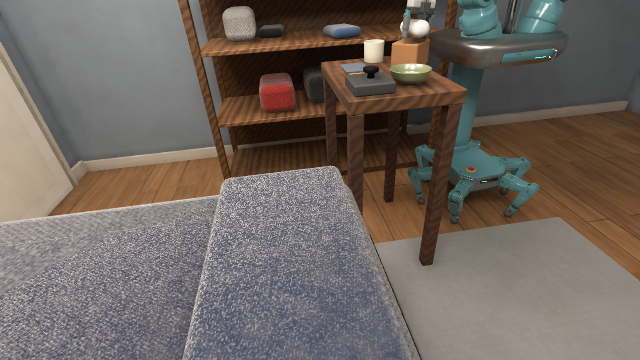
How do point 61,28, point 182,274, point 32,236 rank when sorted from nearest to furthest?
1. point 182,274
2. point 32,236
3. point 61,28

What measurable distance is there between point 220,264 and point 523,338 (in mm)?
1169

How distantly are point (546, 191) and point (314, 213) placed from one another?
1877 millimetres

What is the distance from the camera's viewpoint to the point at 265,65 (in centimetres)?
229.1

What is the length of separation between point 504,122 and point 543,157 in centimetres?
63.6

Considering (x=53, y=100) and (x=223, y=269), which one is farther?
(x=53, y=100)

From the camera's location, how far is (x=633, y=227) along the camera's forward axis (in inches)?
64.76

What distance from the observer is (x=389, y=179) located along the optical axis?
1.852m

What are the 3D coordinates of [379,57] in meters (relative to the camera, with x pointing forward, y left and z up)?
(1.404, -0.264, 0.543)

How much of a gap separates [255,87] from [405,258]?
1626 millimetres

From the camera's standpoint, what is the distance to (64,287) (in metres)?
0.629

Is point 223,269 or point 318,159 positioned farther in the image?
point 318,159

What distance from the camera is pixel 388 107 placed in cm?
103.0

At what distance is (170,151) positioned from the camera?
8.441 ft

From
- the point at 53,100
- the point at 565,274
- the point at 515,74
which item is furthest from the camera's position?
the point at 515,74

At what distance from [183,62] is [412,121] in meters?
1.865

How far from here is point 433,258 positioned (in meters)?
1.456

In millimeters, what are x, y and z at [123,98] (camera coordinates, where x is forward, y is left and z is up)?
(2311, 1434, 595)

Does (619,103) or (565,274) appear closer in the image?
(565,274)

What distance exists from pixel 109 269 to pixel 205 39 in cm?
194.5

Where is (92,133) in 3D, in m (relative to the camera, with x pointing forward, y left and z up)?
(2.410, 1.731, 0.354)

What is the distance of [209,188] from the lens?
2202 mm

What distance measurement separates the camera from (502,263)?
57.44 inches
